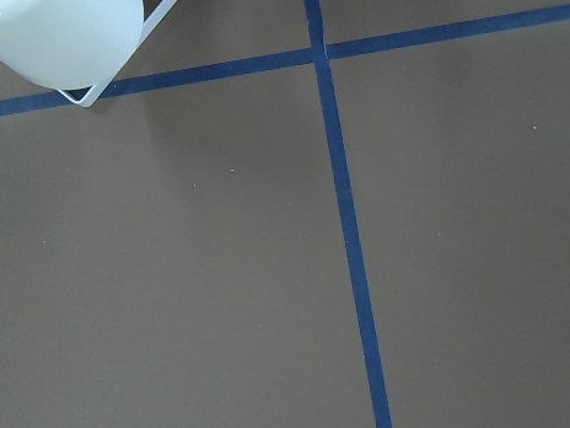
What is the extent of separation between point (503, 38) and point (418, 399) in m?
0.234

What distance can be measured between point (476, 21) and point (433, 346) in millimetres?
207

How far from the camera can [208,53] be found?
360 mm

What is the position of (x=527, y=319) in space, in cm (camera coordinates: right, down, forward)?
(15.3, 6.6, 36.1)

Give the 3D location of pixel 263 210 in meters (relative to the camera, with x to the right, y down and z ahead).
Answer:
(-0.014, -0.002, 0.362)

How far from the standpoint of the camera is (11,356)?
0.368 m

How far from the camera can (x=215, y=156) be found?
0.362m

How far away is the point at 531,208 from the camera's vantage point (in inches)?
14.13

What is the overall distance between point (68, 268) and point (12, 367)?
0.235 feet

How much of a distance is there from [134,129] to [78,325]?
129 mm

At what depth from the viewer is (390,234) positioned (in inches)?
14.22

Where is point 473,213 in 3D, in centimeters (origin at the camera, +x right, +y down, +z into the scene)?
(11.9, 0.0, 36.0)

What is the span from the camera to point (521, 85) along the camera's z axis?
0.357m

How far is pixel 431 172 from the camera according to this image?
35.9 cm

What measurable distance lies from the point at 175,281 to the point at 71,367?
8.5cm

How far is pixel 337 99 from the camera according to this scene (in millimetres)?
359

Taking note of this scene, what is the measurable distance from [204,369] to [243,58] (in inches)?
7.83

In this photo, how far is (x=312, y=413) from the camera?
0.365 meters
